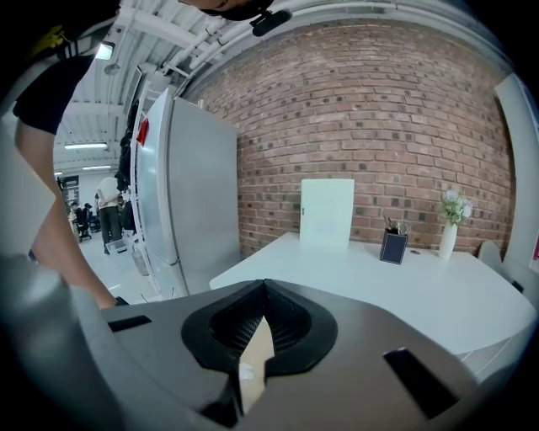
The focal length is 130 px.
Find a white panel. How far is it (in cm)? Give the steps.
Location: (328, 212)
Opposite edges: (301, 212), (352, 214)
Span in pixels = sqrt((352 - 301)**2 + (214 - 212)**2) = 51 px
Actual span ~ 24.4 cm
Depth = focal length * actual span / span in pixels = 130 * 24.4 / 51 = 62.2 cm
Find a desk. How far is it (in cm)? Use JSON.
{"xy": [379, 285], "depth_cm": 29.6}
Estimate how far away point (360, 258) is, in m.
0.47
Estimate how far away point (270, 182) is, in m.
0.84
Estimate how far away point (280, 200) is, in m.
0.83
